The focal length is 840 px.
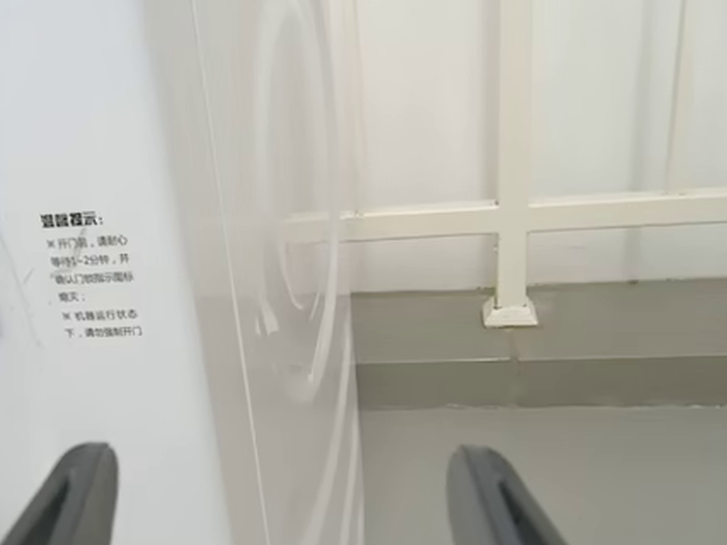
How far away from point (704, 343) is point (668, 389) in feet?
0.233

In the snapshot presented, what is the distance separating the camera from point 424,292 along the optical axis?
1205 millimetres

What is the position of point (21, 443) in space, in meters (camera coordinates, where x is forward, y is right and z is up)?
(0.321, -0.139, -0.070)

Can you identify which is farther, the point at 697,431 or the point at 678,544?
the point at 697,431

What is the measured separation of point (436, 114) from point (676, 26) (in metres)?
0.299

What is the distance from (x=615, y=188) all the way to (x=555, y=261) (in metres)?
0.127

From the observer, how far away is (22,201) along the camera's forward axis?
0.867ft

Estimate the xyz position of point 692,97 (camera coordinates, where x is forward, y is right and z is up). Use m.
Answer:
(1.097, 0.402, 0.214)

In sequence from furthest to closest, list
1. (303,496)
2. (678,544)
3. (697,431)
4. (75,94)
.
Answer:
(697,431)
(678,544)
(303,496)
(75,94)

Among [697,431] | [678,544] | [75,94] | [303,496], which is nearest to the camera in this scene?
[75,94]

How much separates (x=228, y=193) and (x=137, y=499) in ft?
0.404

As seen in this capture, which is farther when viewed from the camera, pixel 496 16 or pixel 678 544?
pixel 496 16

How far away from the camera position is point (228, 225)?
31.6cm

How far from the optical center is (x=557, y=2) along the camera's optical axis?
3.484 feet

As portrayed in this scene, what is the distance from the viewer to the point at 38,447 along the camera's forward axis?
0.316 m

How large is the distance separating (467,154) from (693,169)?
0.953 ft

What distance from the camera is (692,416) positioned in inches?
39.59

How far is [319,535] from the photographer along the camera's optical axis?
1.615 ft

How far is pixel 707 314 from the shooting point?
1.104 m

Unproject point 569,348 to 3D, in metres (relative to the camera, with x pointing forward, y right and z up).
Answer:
(1.048, 0.249, -0.094)

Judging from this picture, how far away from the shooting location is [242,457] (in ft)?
1.070

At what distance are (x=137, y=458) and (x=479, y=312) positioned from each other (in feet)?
2.869
